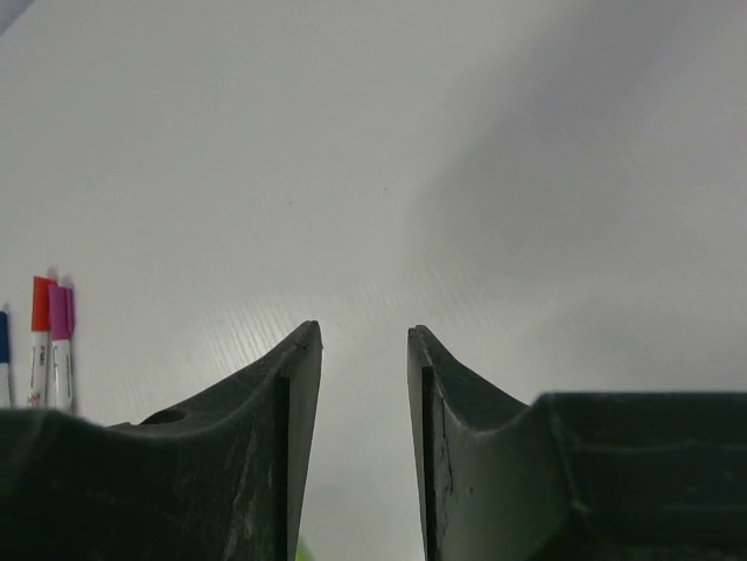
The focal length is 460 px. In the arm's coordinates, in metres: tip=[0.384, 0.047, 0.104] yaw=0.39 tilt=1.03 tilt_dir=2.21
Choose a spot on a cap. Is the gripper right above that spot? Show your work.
Cap: pixel (40, 310)
Where the gripper would land: (447, 327)
Gap right in the picture ≈ -0.307 m
Gap up in the picture ≈ 0.009 m
Picture right, in the arm's axes = (cos(yaw), sin(yaw)) = (cos(0.39), sin(0.39)) = (0.925, 0.380)
Picture up, in the arm's axes = (-sin(yaw), cos(yaw)) = (-0.380, 0.925)
Move = gap right × picture right + gap up × picture up = -0.307 × (0.925, 0.380) + 0.009 × (-0.380, 0.925) = (-0.287, -0.108) m
Target = tip + move = (0.384, 0.047) + (-0.287, -0.108) = (0.097, -0.061) m
Distance to move = √((-0.287)² + (-0.108)²) = 0.307 m
Lined up (within 0.02 m)? 0.307 ≥ 0.02, so no
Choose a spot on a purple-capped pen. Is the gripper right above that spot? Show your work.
Purple-capped pen: pixel (61, 295)
Where the gripper would land: (447, 327)
Gap right in the picture ≈ -0.287 m
Gap up in the picture ≈ 0.021 m
Picture right, in the arm's axes = (cos(yaw), sin(yaw)) = (cos(0.39), sin(0.39)) = (0.925, 0.380)
Picture up, in the arm's axes = (-sin(yaw), cos(yaw)) = (-0.380, 0.925)
Move = gap right × picture right + gap up × picture up = -0.287 × (0.925, 0.380) + 0.021 × (-0.380, 0.925) = (-0.273, -0.090) m
Target = tip + move = (0.384, 0.047) + (-0.273, -0.090) = (0.111, -0.043) m
Distance to move = √((-0.273)² + (-0.090)²) = 0.287 m
Lined up (within 0.02 m)? 0.287 ≥ 0.02, so no
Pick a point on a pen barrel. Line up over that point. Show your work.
Pen barrel: pixel (40, 338)
Where the gripper would land: (447, 327)
Gap right in the picture ≈ -0.308 m
Gap up in the picture ≈ -0.012 m
Picture right, in the arm's axes = (cos(yaw), sin(yaw)) = (cos(0.39), sin(0.39)) = (0.925, 0.380)
Picture up, in the arm's axes = (-sin(yaw), cos(yaw)) = (-0.380, 0.925)
Move = gap right × picture right + gap up × picture up = -0.308 × (0.925, 0.380) + (-0.012) × (-0.380, 0.925) = (-0.280, -0.128) m
Target = tip + move = (0.384, 0.047) + (-0.280, -0.128) = (0.104, -0.081) m
Distance to move = √((-0.280)² + (-0.128)²) = 0.308 m
Lined up to begin with (within 0.02 m)? 0.308 ≥ 0.02, so no
